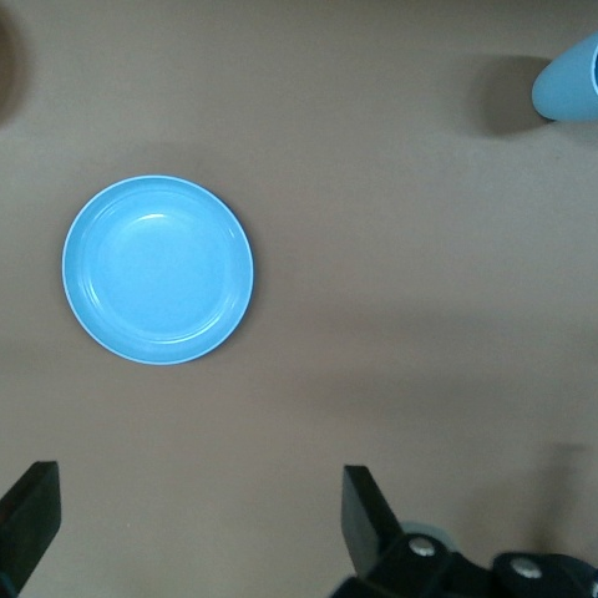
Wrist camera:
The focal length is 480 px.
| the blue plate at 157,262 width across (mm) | 200 |
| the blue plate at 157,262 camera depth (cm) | 51.6 |
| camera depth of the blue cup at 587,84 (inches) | 15.7 |
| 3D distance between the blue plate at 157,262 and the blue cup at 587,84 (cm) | 42.0 |
